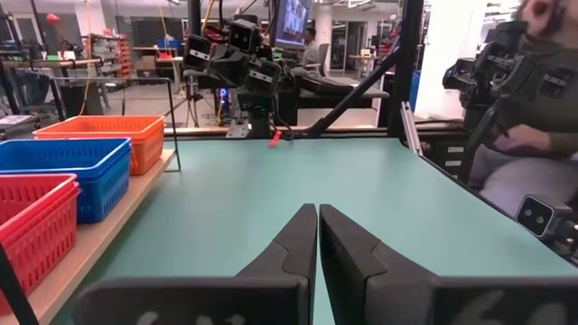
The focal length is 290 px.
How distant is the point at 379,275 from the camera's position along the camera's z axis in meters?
0.06

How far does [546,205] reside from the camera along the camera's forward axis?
32.8 centimetres

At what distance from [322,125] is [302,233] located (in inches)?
22.45

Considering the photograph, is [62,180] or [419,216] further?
[419,216]

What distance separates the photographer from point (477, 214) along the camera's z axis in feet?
1.19

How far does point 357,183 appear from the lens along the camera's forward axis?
0.42 m

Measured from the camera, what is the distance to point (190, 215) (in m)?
0.35

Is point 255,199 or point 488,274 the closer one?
point 488,274

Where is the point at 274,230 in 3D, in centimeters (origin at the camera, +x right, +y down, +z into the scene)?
(-2.0, 7.3, 33.0)

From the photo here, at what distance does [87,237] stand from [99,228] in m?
0.02

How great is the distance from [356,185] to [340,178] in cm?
2.9

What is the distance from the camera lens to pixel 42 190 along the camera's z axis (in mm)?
292

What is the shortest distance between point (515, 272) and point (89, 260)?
41.4cm

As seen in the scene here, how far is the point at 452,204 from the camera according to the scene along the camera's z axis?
38.1 centimetres

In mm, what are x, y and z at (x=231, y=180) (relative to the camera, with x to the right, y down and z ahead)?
(-88, 21, 430)

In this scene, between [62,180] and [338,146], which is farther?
[338,146]

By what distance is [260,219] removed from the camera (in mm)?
348
